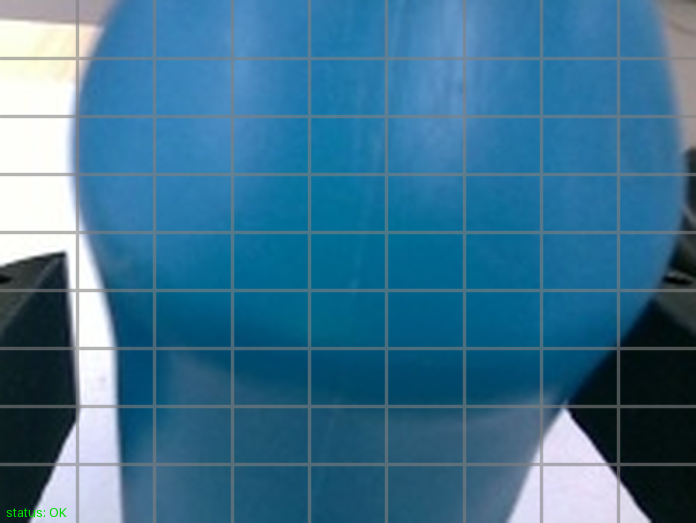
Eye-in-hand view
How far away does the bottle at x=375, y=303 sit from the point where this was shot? 2.8 inches
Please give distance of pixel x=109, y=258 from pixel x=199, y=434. 0.7 inches
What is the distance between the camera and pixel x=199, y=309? 2.4 inches
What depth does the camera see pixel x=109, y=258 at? 2.5 inches
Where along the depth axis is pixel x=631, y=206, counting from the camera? 2.6 inches
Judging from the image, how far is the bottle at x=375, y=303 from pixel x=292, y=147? 0.7 inches
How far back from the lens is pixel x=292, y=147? 2.8 inches
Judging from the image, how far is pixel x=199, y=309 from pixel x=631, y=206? 1.4 inches
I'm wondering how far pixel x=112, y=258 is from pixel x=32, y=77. 15.0 inches
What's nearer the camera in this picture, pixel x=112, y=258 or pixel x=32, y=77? pixel x=112, y=258
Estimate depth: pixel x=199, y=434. 2.7 inches
